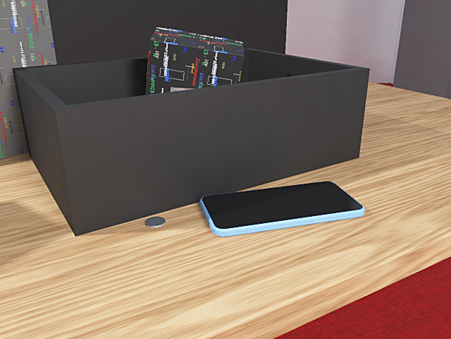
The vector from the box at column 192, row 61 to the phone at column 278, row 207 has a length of 233 mm.
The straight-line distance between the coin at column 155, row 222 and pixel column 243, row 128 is 137 mm.
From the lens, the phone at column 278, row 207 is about 429 mm away.
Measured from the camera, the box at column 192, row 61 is 545 mm away.
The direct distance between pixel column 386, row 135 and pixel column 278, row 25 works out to 759 mm.
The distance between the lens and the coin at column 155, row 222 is 416 mm.
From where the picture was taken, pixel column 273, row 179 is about 508 mm away.
